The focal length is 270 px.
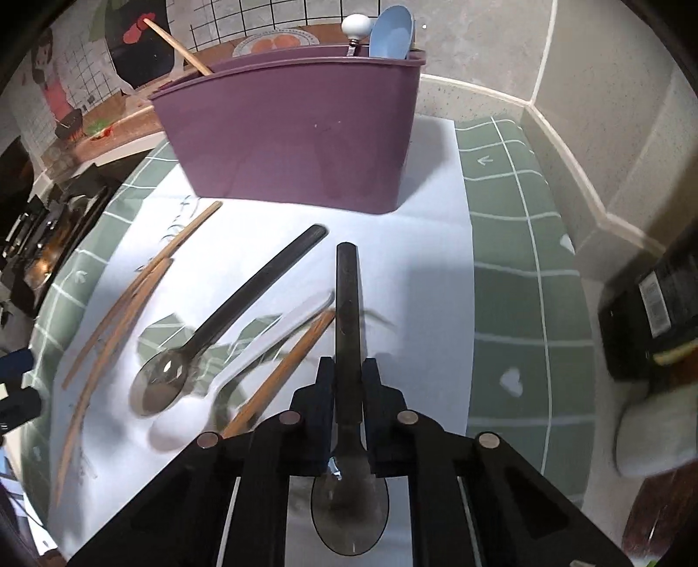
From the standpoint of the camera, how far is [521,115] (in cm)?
20.8

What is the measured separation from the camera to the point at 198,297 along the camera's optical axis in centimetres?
15.3

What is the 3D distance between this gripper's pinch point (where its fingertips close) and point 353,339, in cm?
1.6

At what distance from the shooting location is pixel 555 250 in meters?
0.143

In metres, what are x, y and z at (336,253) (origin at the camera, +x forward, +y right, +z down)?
(0.163, -0.007, -0.026)

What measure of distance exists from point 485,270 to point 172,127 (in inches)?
9.39

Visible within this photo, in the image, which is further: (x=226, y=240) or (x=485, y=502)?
(x=226, y=240)

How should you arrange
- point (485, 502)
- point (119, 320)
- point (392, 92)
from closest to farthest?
1. point (485, 502)
2. point (392, 92)
3. point (119, 320)

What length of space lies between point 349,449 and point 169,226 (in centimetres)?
21.4

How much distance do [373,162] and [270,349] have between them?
4.66 inches

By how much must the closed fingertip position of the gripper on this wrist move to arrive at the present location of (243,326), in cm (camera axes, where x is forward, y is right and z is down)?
(1.3, -6.0, -1.9)

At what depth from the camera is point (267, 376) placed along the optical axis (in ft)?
0.422

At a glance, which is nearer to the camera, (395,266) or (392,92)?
(392,92)

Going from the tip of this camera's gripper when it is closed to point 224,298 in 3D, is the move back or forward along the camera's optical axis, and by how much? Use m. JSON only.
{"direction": "forward", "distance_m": 0.022}

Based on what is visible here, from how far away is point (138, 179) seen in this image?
0.215m

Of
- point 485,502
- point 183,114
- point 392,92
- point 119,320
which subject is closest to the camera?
point 485,502

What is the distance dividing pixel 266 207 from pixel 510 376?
19.4 centimetres

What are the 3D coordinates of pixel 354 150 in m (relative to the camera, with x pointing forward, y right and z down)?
(0.135, 0.003, -0.082)

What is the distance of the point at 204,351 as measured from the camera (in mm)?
135

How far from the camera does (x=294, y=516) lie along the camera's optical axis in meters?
0.091

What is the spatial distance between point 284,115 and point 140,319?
162 millimetres

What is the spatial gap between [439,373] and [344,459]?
0.205ft

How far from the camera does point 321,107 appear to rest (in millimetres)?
114

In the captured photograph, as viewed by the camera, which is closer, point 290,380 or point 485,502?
point 485,502

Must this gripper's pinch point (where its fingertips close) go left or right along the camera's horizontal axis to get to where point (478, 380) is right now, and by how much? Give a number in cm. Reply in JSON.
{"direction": "right", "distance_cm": 6.6}

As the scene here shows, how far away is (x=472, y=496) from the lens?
0.167ft

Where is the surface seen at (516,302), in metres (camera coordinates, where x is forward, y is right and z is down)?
(0.140, 0.102, 0.004)
